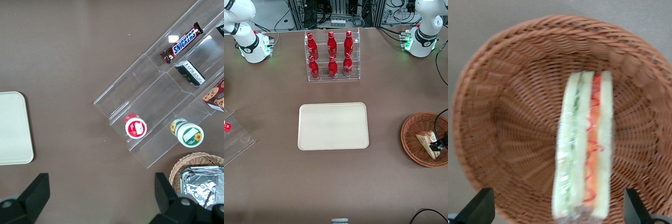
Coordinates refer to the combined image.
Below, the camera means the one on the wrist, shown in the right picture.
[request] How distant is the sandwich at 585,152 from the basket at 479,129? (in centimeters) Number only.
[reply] 16.6
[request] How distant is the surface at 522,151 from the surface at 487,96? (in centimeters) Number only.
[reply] 9.1
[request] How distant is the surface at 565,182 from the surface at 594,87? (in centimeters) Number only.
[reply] 10.1
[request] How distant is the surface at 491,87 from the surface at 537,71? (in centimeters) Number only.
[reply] 6.1
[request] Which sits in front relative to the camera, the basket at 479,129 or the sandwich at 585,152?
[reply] sandwich
